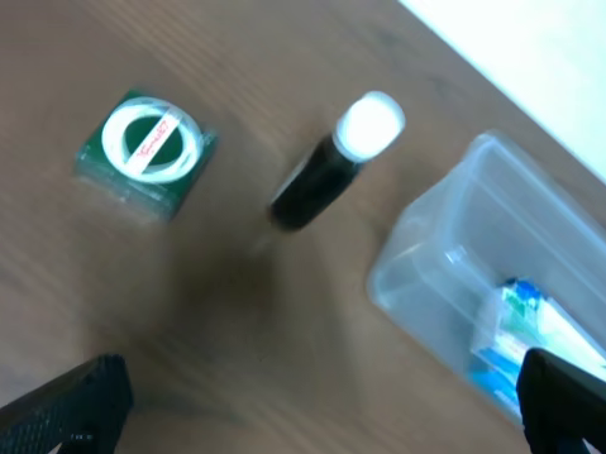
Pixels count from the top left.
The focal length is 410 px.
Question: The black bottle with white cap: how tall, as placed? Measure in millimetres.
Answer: 113 mm

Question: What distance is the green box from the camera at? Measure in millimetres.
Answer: 257 mm

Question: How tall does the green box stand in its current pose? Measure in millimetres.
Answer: 27 mm

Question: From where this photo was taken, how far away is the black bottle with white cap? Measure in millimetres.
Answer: 232 mm

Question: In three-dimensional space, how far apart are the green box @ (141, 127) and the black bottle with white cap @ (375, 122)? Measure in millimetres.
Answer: 146 mm

